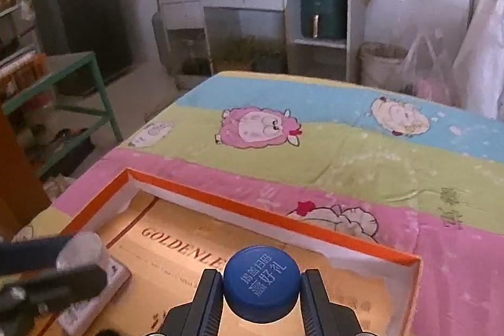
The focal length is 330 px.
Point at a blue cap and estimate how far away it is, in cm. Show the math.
Location: (259, 277)
Opposite edges: (262, 245), (262, 322)
Size in the image = 322 - 245 = 77 px
Physical size: about 2.9 cm
Distance from the camera = focal length * physical size / size in the image = 330 * 2.9 / 77 = 12.4 cm
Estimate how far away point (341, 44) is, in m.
1.48
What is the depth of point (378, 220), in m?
0.29
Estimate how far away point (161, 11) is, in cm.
174.2
